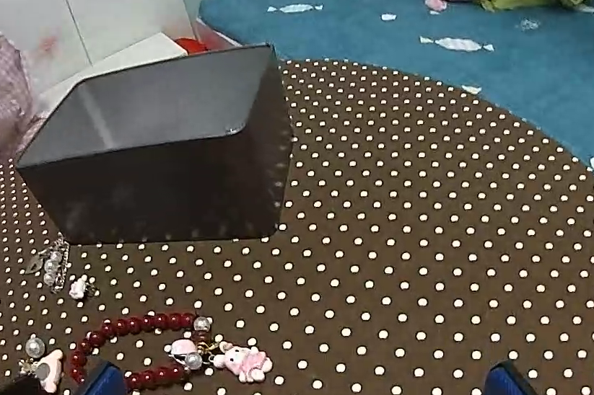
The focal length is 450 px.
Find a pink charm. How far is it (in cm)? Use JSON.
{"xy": [250, 365], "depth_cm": 18.3}
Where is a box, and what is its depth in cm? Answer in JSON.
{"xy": [178, 148], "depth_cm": 19.3}
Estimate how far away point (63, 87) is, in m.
1.235
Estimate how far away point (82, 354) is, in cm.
20.1
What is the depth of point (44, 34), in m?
1.156
